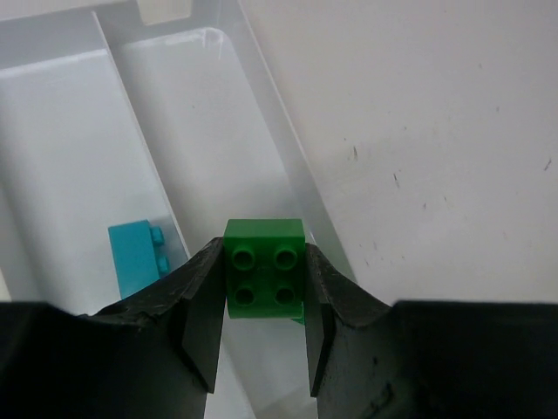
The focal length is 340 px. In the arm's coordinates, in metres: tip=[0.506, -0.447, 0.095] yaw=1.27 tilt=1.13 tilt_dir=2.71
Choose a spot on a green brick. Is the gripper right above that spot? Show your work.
Green brick: at (264, 249)
Spot straight below the gripper: (265, 250)
Gap right in the image ≈ -0.004 m
Gap up in the image ≈ -0.001 m
Image right, in the arm's axes = (cos(yaw), sin(yaw)) = (cos(1.27), sin(1.27)) = (0.296, 0.955)
Image up, in the arm's axes = (-sin(yaw), cos(yaw)) = (-0.955, 0.296)
Move = gap right * image right + gap up * image up = -0.004 * (0.296, 0.955) + (-0.001) * (-0.955, 0.296) = (0.000, -0.004) m
Target = tip + move = (0.506, -0.447) + (0.000, -0.004) = (0.506, -0.451) m
Distance to move = sqrt(0.000^2 + (-0.004)^2) = 0.004 m
Lined up (within 0.02 m)? 0.004 < 0.02, so yes
